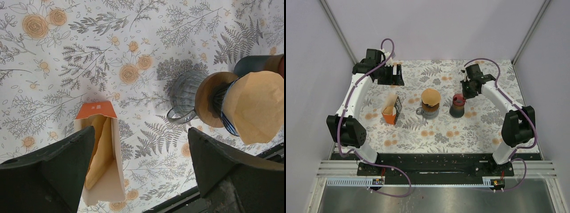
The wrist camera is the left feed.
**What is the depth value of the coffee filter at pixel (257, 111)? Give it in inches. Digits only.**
10.7

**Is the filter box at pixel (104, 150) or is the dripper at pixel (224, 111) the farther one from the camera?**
filter box

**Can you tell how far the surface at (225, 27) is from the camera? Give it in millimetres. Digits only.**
397

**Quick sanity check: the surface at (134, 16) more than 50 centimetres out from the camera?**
no

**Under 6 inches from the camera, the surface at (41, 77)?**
no

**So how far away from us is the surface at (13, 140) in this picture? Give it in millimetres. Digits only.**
320

